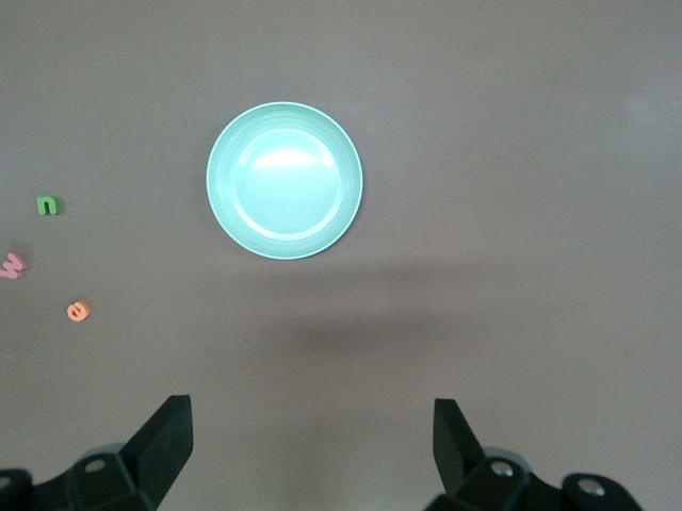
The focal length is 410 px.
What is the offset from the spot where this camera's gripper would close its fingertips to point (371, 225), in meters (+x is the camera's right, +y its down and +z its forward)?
(0.048, -0.103, 0.398)

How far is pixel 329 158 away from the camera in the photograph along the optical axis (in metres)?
0.543

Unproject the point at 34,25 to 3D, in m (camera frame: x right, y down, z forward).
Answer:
(-0.389, -0.293, 0.516)

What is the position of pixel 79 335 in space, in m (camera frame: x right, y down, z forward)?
(-0.372, 0.111, 0.576)

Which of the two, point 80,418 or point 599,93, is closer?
point 599,93

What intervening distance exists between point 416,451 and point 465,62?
553 mm

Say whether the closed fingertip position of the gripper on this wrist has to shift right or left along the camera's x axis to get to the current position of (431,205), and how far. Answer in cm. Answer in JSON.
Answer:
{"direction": "right", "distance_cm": 12.9}

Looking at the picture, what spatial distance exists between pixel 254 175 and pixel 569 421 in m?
0.580

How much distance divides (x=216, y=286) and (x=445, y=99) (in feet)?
1.305

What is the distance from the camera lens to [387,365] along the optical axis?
0.591 metres

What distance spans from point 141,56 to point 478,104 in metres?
0.442

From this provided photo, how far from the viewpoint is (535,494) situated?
0.328 feet

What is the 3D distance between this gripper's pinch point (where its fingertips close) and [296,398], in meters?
0.459

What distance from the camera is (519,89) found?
0.539m

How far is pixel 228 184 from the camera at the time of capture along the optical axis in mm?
541

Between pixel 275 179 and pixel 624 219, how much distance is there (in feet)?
1.589

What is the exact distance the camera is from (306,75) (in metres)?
0.531

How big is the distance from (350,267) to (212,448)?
1.111ft

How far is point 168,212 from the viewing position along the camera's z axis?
1.813 feet

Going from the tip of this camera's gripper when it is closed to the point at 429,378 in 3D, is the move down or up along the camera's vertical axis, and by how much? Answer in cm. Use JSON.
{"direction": "down", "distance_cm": 11.6}

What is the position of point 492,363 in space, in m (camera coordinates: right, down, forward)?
(0.216, 0.154, 0.594)

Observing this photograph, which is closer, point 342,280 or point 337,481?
point 342,280

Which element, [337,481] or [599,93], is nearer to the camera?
[599,93]

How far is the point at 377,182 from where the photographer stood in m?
0.553

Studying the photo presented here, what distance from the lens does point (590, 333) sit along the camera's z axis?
591 mm
